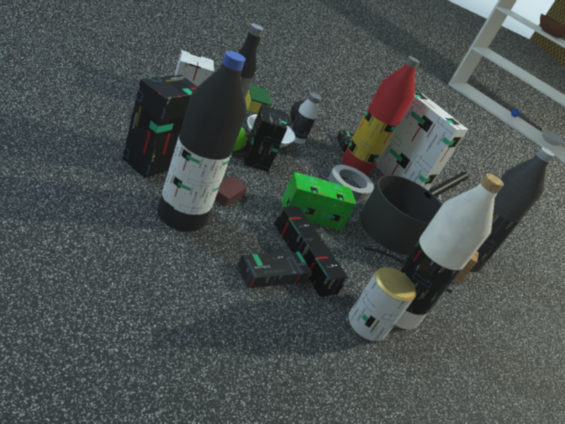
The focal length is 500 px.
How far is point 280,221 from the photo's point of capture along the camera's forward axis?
97.5 centimetres

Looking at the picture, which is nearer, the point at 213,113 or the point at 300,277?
the point at 213,113

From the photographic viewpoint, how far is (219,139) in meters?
0.78

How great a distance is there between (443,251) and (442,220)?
0.05m

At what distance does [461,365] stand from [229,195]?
526mm

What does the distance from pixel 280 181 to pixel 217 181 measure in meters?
0.30

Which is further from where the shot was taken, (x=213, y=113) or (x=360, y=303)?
(x=360, y=303)

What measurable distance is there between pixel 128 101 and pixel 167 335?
2.098 ft

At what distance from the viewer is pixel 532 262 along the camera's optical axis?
1280mm

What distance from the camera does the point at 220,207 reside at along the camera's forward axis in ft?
3.20

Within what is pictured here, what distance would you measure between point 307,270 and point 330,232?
0.18 m

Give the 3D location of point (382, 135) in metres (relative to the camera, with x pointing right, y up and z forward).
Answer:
(0.249, 0.191, 1.231)

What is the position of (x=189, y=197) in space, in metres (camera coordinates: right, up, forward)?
(-0.152, 0.024, 0.840)

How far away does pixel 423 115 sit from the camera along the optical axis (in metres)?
1.24

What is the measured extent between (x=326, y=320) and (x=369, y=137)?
1.850 ft

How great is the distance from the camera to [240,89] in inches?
29.99

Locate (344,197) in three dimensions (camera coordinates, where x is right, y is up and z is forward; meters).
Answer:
(0.127, 0.030, 1.029)

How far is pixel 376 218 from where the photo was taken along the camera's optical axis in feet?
3.50

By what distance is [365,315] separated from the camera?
2.674 feet

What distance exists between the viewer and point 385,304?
0.79 m
